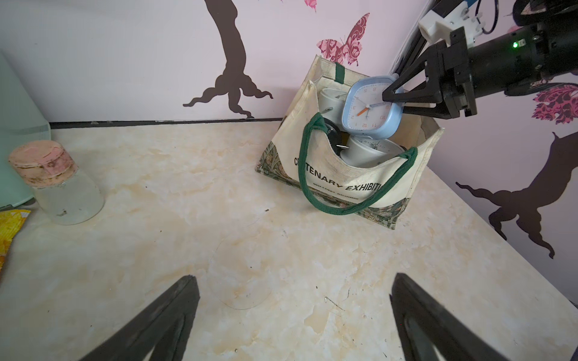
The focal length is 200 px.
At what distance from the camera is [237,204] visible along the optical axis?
40.0 cm

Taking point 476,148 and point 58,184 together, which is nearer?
point 58,184

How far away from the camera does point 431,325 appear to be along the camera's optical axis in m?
0.064

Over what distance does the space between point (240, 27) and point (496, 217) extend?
864 mm

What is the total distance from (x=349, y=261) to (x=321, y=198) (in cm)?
12.1

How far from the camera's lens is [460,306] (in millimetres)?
372

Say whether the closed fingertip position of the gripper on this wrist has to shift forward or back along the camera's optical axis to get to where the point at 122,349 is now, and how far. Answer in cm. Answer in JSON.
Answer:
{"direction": "back", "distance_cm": 3.4}

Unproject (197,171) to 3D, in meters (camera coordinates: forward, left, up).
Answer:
(0.430, 0.200, 0.002)

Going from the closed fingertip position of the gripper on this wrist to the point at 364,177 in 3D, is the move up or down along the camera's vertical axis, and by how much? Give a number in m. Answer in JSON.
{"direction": "up", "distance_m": 0.045}

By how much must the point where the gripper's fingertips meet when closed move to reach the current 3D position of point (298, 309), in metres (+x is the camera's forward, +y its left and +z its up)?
(0.210, -0.011, -0.142)

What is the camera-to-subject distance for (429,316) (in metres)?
0.065

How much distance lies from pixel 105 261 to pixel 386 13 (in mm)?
856

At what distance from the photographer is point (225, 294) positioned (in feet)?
0.966

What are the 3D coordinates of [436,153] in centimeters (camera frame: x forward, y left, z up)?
(71.9, -51.6, 6.4)

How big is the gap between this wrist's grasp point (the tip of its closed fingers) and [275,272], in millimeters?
259

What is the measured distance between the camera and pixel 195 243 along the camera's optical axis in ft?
1.087

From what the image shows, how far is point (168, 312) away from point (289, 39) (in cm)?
60.8

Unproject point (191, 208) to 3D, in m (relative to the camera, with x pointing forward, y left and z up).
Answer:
(0.371, 0.183, -0.062)

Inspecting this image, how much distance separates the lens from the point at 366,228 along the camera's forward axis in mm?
438

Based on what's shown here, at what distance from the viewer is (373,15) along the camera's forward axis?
59.8cm

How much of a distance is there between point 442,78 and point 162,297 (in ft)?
1.067

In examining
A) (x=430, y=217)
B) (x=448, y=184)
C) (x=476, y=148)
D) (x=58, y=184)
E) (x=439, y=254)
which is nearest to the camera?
(x=58, y=184)

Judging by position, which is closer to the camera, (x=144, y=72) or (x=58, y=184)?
(x=58, y=184)

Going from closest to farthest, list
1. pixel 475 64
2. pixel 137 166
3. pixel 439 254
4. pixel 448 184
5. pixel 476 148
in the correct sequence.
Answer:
pixel 475 64, pixel 137 166, pixel 439 254, pixel 476 148, pixel 448 184

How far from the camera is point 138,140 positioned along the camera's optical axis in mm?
445

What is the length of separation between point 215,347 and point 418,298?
283 mm

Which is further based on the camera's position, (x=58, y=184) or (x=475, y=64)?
(x=58, y=184)
